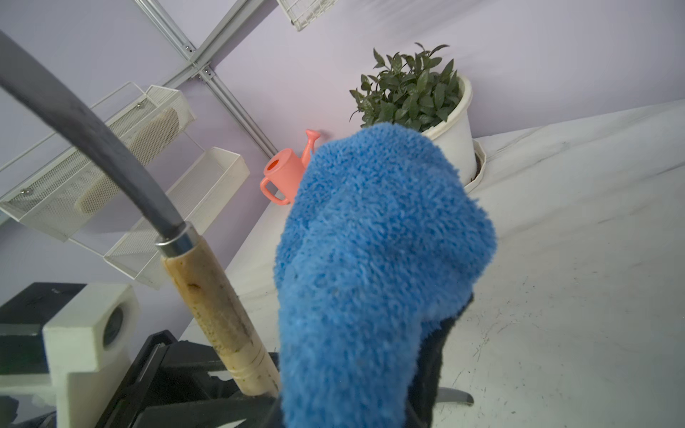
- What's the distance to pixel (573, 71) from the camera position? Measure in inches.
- 13.7 in
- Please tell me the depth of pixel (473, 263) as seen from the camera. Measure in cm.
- 6.3 cm
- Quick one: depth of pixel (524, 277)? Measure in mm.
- 280 mm
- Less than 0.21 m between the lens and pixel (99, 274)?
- no
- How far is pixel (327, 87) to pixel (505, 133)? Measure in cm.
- 37.2 cm
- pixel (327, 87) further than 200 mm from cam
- yes
